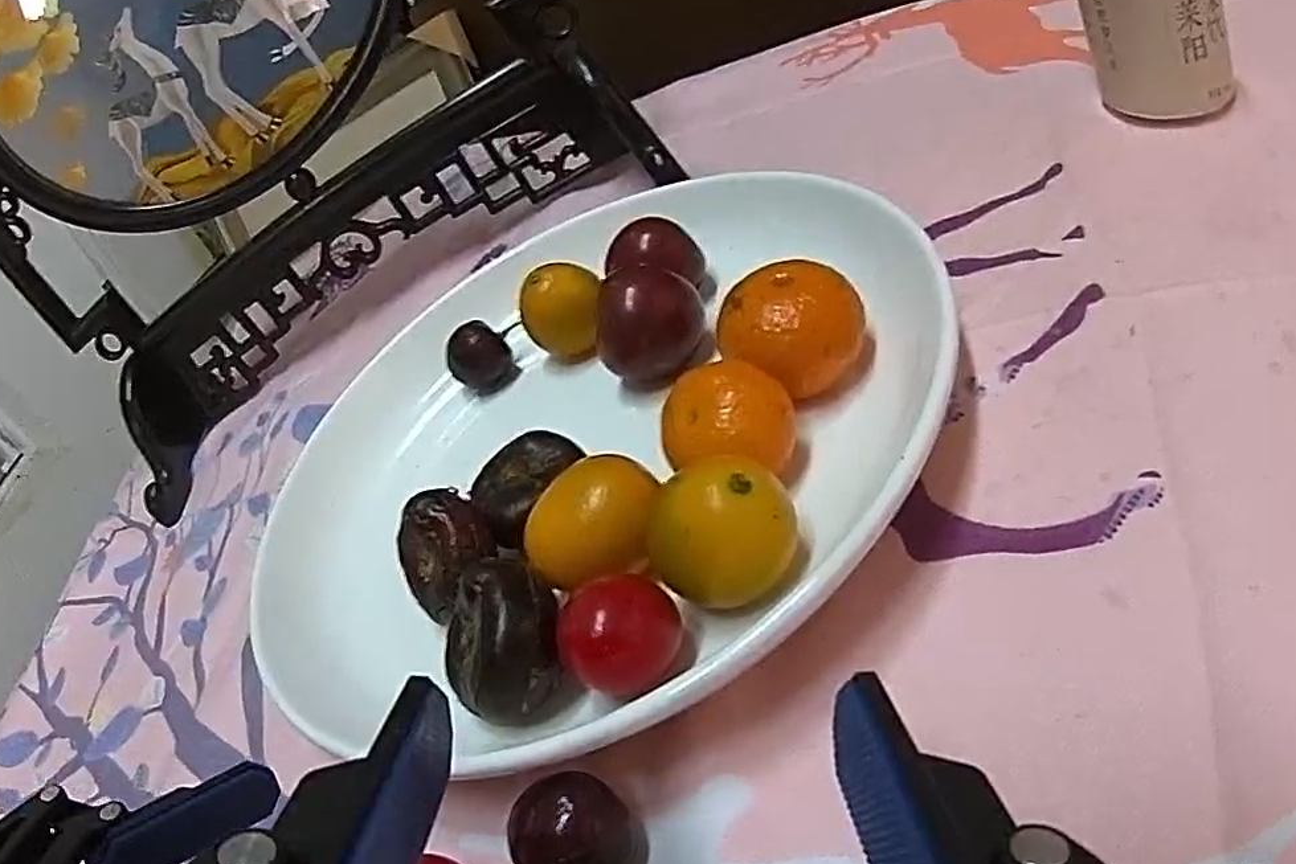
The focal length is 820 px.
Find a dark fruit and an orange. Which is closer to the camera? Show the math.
Dark fruit: pixel (648, 304), depth: about 26.6 cm
Orange: pixel (794, 316), depth: about 22.3 cm
Compare the depths: 22.3 < 26.6
Answer: orange
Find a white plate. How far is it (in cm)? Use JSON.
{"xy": [339, 627], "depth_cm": 26.6}
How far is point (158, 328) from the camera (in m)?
0.462
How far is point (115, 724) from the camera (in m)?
0.334
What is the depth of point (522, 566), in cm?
20.1
